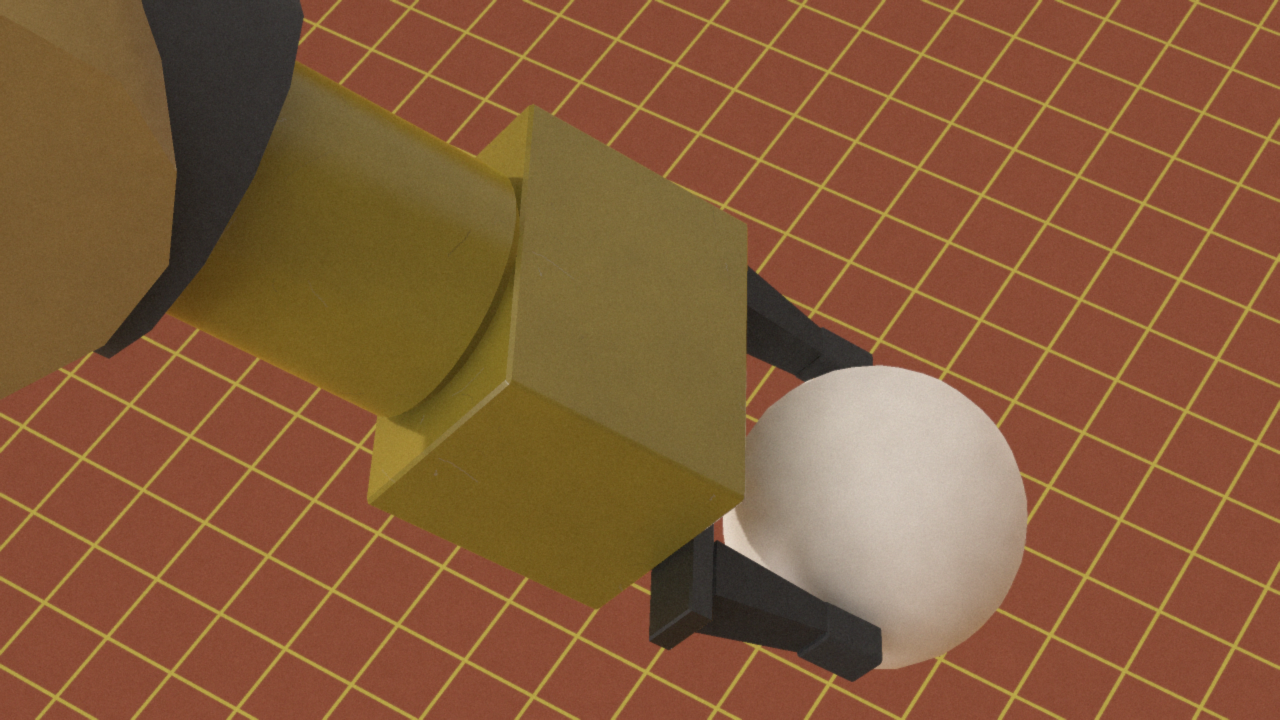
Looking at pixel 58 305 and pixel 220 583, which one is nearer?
pixel 58 305

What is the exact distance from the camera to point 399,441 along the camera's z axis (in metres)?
0.528

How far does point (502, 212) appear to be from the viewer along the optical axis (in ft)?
1.700

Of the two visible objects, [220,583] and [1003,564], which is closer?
[1003,564]

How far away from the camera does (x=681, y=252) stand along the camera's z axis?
552 millimetres

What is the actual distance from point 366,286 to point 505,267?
2.9 cm

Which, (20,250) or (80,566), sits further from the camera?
(80,566)

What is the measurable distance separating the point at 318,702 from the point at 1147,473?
27.0cm

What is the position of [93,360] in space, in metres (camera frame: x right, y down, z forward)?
(-0.181, 0.000, 0.884)

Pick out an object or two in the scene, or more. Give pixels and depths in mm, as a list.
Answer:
- ball (885, 505): 555 mm

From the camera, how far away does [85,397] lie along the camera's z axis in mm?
875

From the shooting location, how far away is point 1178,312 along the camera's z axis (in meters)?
0.888

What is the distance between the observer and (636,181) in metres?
0.555

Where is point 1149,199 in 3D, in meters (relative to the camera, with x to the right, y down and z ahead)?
(0.175, -0.055, 0.919)

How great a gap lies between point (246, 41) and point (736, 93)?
0.488m

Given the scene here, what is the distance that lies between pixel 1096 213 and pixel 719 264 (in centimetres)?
38.5

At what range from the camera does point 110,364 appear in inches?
34.77

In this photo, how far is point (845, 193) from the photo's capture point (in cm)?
92.3
